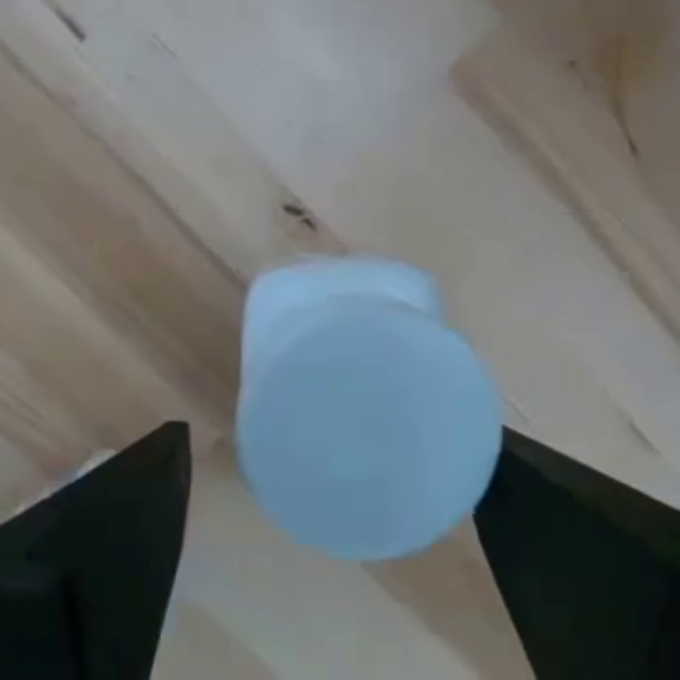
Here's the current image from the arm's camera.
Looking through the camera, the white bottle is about nine centimetres away.
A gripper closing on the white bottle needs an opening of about four centimetres.
